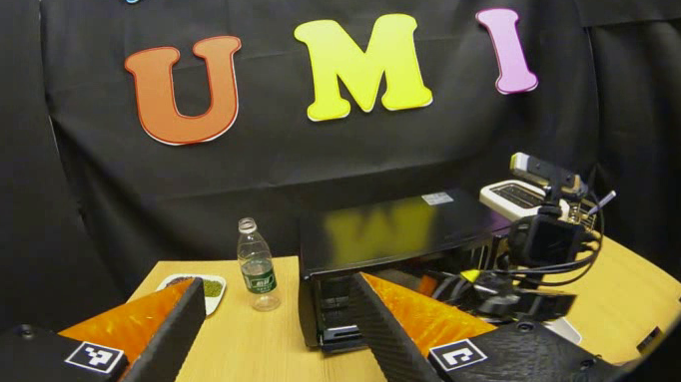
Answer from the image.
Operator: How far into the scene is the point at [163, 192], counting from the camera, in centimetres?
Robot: 71.8
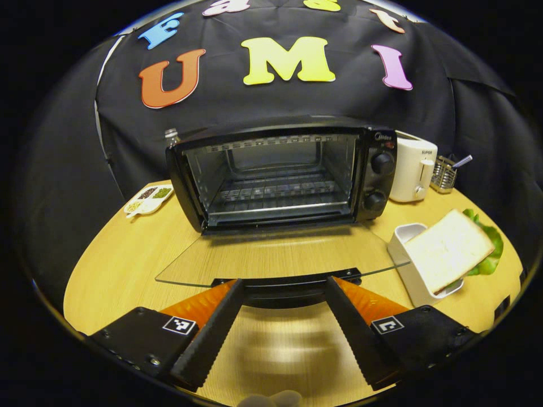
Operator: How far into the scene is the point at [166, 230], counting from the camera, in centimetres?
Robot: 35.0
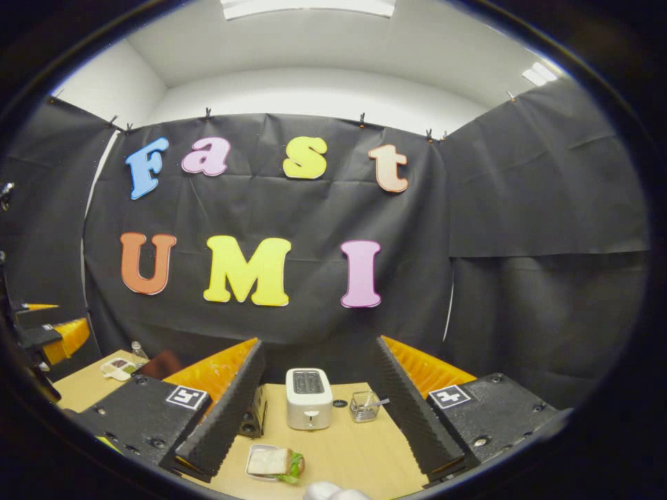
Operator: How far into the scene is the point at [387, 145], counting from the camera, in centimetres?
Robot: 99.3
